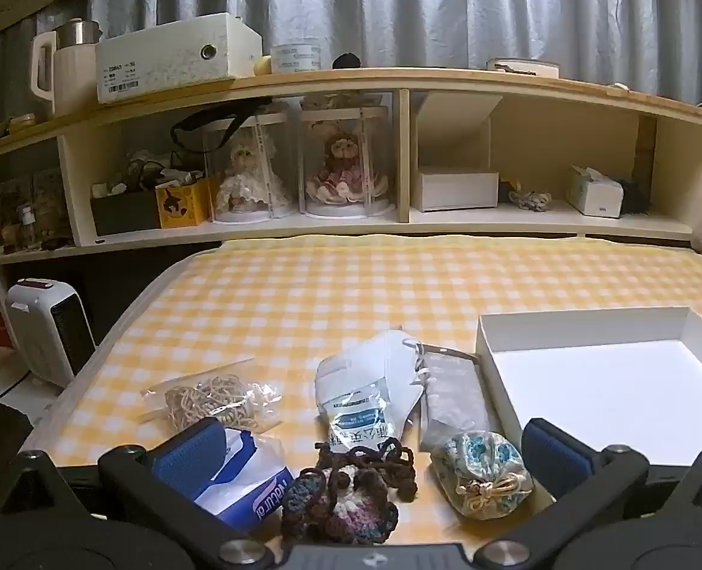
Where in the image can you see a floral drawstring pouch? (x=486, y=471)
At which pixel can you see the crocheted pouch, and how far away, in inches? (x=348, y=492), 11.5 in
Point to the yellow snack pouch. no yellow snack pouch in this image
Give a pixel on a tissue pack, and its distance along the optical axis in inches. (x=249, y=480), 11.4 in
